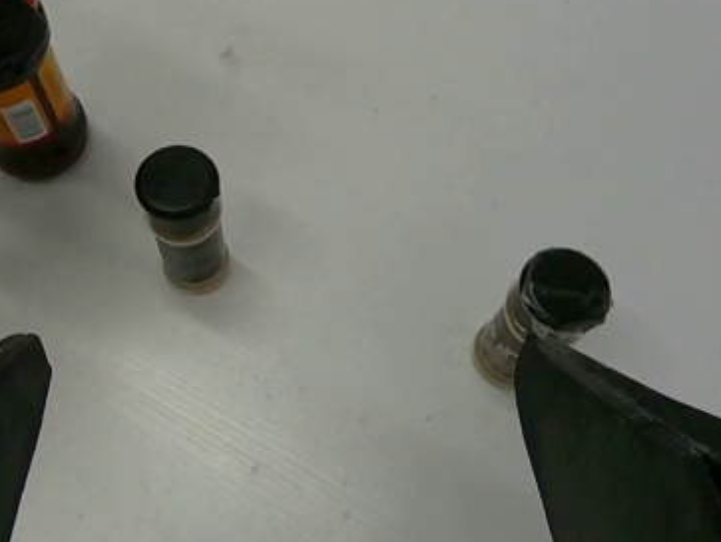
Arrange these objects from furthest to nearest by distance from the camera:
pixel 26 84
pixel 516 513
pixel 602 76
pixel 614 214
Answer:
1. pixel 602 76
2. pixel 614 214
3. pixel 516 513
4. pixel 26 84

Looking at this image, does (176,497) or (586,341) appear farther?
(586,341)

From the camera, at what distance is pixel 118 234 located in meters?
0.46

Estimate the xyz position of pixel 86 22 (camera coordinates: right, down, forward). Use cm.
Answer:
(-19.1, -17.3, 52.4)

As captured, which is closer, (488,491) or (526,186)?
(488,491)

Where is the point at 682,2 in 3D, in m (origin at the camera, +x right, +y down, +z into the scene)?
(0.226, -0.190, 0.571)

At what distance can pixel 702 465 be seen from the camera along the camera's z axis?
3.45 inches

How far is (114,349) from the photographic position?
436 mm

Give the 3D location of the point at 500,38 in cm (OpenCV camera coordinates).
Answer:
(9.6, -16.0, 54.6)

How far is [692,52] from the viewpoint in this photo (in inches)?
21.82

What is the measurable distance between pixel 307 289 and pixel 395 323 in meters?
0.05

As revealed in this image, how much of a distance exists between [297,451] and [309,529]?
0.131 feet

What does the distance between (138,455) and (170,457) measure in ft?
0.06

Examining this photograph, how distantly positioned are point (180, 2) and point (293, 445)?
1.044 feet

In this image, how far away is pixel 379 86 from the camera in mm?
521

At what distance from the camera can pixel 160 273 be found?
45.6cm

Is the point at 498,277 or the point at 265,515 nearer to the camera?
the point at 265,515

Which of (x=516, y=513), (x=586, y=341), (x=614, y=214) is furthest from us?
(x=614, y=214)

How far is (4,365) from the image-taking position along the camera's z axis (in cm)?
12.4

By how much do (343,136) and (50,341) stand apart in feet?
0.72

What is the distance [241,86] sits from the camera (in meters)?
0.51

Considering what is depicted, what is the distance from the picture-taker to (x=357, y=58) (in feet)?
1.74
